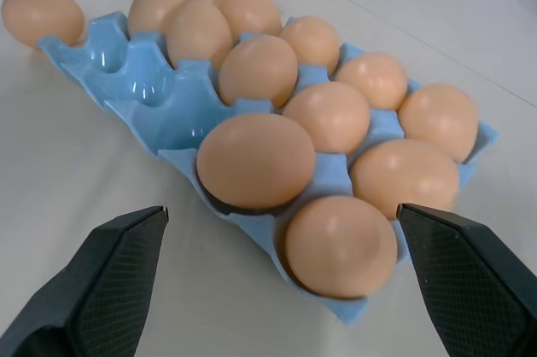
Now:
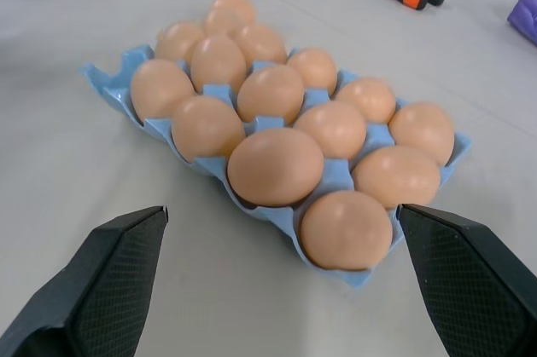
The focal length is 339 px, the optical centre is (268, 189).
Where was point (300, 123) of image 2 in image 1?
[291, 109]
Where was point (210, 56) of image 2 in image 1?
[188, 26]
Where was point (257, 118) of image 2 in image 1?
[239, 100]
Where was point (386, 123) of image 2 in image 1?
[395, 109]
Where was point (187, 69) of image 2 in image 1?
[162, 41]
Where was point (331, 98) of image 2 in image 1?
[331, 78]
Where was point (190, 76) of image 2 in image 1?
[166, 49]
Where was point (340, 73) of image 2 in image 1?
[343, 48]
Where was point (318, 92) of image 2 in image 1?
[315, 70]
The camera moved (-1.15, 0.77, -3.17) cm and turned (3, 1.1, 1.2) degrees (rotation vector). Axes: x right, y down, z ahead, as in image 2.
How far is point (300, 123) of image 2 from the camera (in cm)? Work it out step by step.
Match in image 1: (291, 109)
Lens distortion: small
With the camera's turn undone = (291, 109) rotated by (-3, -1.1, -1.2) degrees = (283, 127)
Disparity in x = 283 - 300 = -17 px
Pixels from centre = 283 - 268 = 15 px
Depth = (focal length × move right - pixels from centre × move ahead) / disparity = (339 × (-1.15) - 15 × (-3.17)) / (-17) = (-389.85 - (-47.55)) / (-17) = -342.3 / (-17) = 20.1 cm
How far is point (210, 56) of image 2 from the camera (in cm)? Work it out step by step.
Match in image 1: (188, 26)
Lens distortion: small
With the camera's turn undone = (188, 26) rotated by (-3, -1.1, -1.2) degrees = (180, 48)
Disparity in x = 180 - 210 = -30 px
Pixels from centre = 180 - 268 = -88 px
Depth = (focal length × move right - pixels from centre × move ahead) / disparity = (339 × (-1.15) - (-88) × (-3.17)) / (-30) = (-389.85 - 278.96) / (-30) = -668.81 / (-30) = 22.3 cm
